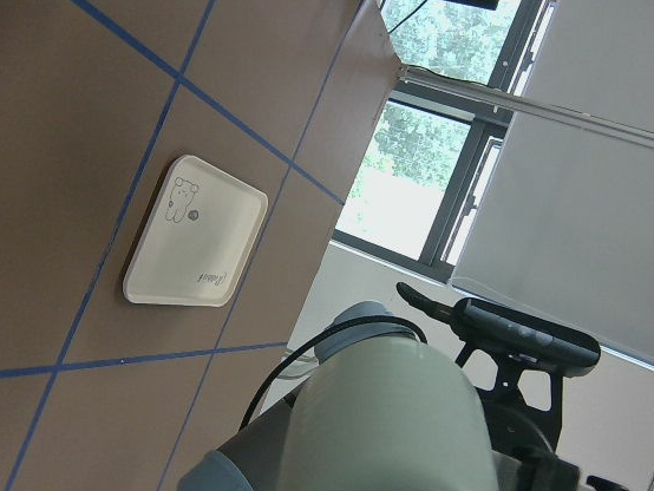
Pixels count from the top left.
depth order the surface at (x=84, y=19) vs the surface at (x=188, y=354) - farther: The surface at (x=188, y=354).
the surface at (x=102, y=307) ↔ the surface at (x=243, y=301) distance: 41 centimeters.
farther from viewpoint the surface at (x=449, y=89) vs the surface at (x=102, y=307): The surface at (x=449, y=89).
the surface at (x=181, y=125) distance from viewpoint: 74 centimeters.
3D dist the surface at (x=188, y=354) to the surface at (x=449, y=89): 91 centimeters.
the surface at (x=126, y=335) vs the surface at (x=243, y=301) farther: The surface at (x=243, y=301).
